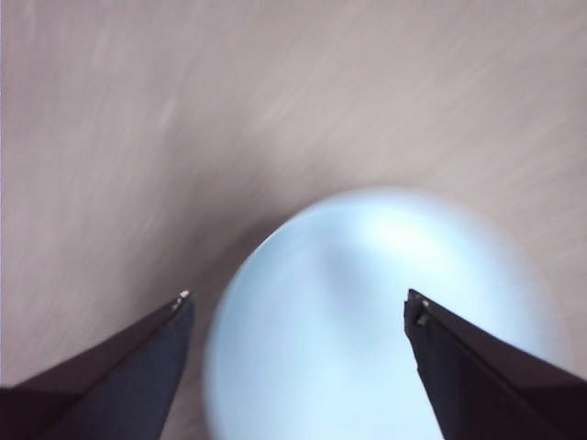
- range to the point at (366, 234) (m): 0.281
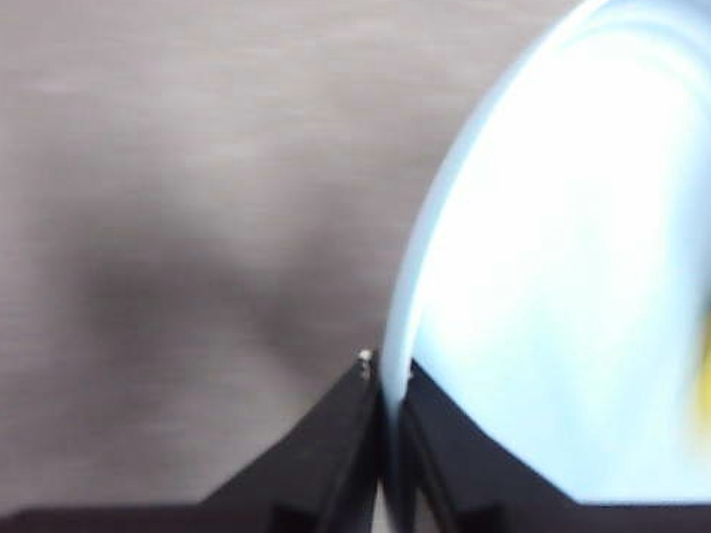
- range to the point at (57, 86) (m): 0.358
